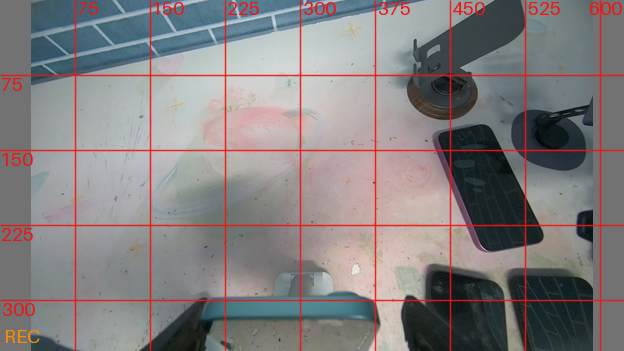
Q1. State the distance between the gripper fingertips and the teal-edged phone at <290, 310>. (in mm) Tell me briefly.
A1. Roughly 26 millimeters.

